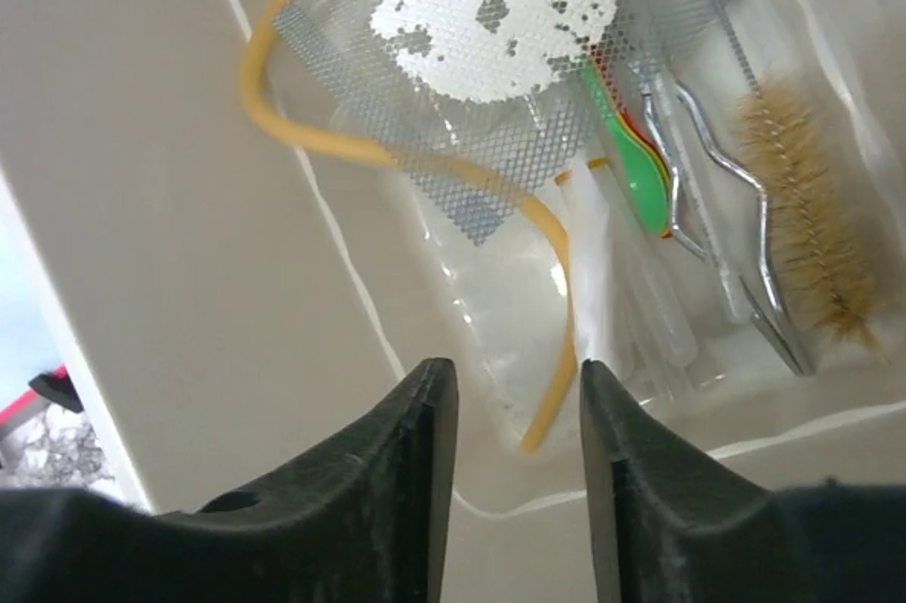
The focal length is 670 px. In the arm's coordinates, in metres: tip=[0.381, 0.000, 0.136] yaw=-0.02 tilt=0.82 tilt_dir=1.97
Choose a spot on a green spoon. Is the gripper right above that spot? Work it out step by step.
Green spoon: pixel (647, 183)
Going straight down, the gripper lands at: (648, 303)
Gap right in the picture: about 0.001 m
Gap up in the picture: about 0.044 m
Picture right, in the arm's axes = (cos(yaw), sin(yaw)) = (cos(-0.02), sin(-0.02)) = (1.000, -0.020)
Picture up, in the arm's axes = (-sin(yaw), cos(yaw)) = (0.020, 1.000)
Move = gap right * picture right + gap up * picture up = 0.001 * (1.000, -0.020) + 0.044 * (0.020, 1.000) = (0.002, 0.044) m
Target = tip + move = (0.381, 0.000) + (0.002, 0.044) = (0.383, 0.044) m
Distance to move = sqrt(0.002^2 + 0.044^2) = 0.044 m
Lined up (within 0.02 m)? 0.044 >= 0.02, so no
